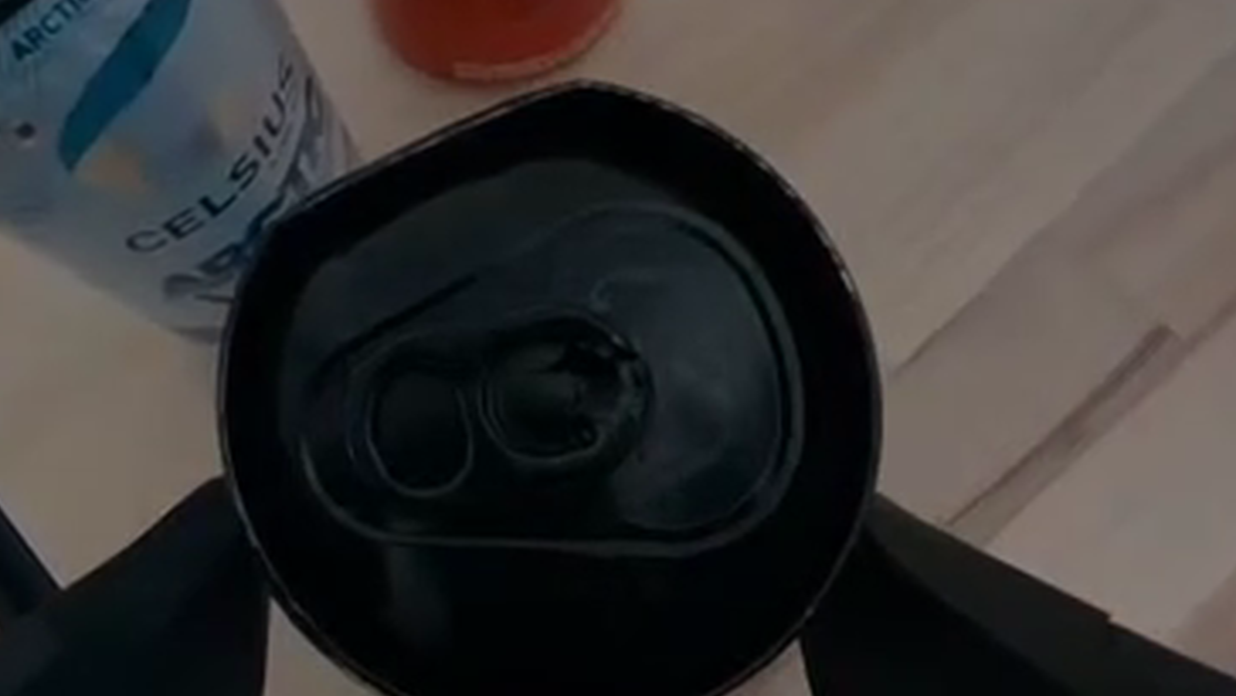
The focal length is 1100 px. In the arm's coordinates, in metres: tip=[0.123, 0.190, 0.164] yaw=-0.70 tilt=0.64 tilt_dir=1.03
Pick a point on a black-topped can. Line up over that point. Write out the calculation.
Black-topped can: at (548, 443)
Going straight down, the gripper lands at: (560, 545)
Gap right in the image ≈ -0.001 m
Gap up in the image ≈ 0.007 m
Image right, in the arm's axes = (cos(yaw), sin(yaw)) = (cos(-0.70), sin(-0.70)) = (0.765, -0.644)
Image up, in the arm's axes = (-sin(yaw), cos(yaw)) = (0.644, 0.765)
Move = gap right × image right + gap up × image up = -0.001 × (0.765, -0.644) + 0.007 × (0.644, 0.765) = (0.004, 0.006) m
New position = tip + move = (0.123, 0.190) + (0.004, 0.006) = (0.127, 0.196) m
Length of the move = √(0.004² + 0.006²) = 0.007 m
Lined up already (within 0.02 m)? 0.007 < 0.02, so yes
